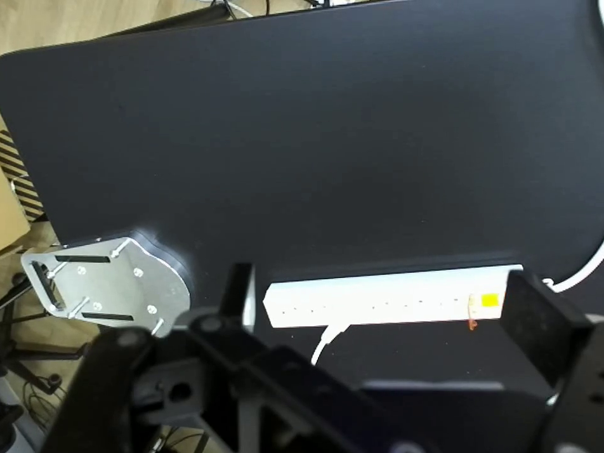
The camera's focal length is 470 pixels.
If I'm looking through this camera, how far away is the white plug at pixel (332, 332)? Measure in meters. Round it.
0.60 meters

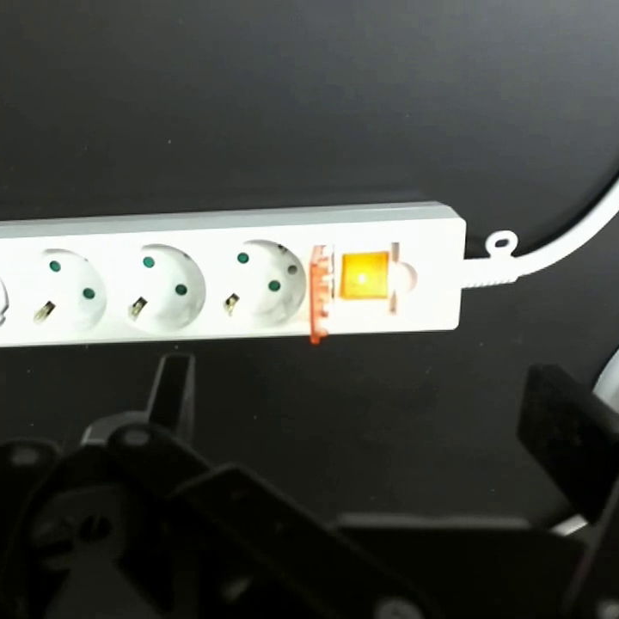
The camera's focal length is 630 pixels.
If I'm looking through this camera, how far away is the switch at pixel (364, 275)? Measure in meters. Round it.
0.26 meters

